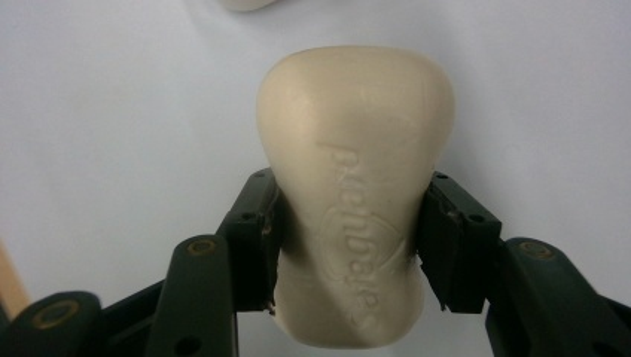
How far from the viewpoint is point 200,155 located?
0.176m

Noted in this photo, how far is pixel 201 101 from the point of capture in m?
0.175

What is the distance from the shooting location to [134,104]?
174 mm

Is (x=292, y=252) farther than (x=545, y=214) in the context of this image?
No

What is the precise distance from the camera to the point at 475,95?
0.587ft

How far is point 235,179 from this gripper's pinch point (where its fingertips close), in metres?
0.083

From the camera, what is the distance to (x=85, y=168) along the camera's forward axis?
0.175 meters

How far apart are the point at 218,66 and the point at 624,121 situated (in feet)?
0.753

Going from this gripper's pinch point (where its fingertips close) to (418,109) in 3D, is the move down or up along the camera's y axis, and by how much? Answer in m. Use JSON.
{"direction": "up", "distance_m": 0.021}

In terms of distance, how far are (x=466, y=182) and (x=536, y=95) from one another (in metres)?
0.062

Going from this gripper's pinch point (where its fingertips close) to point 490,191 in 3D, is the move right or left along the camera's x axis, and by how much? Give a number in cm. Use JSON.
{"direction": "right", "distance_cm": 9.0}

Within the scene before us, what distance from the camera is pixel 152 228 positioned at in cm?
17.7

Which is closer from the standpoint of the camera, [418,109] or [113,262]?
[418,109]

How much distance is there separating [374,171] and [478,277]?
0.031 metres

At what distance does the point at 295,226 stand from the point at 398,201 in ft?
0.080

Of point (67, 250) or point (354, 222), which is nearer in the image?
point (354, 222)

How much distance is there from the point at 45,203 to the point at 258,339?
13.9 centimetres

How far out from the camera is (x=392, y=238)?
2.96 inches

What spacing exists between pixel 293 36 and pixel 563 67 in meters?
0.151

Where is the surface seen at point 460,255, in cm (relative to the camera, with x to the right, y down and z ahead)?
(3.0, 1.6, 6.5)

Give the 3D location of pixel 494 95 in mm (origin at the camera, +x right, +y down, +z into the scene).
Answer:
(100, -46, 179)

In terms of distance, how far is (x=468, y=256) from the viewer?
66 mm

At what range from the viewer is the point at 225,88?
6.89 inches

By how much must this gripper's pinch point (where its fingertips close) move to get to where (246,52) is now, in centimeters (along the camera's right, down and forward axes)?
(-4.6, -7.4, 6.2)

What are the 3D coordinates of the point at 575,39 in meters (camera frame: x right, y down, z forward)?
(0.145, -0.078, 0.180)
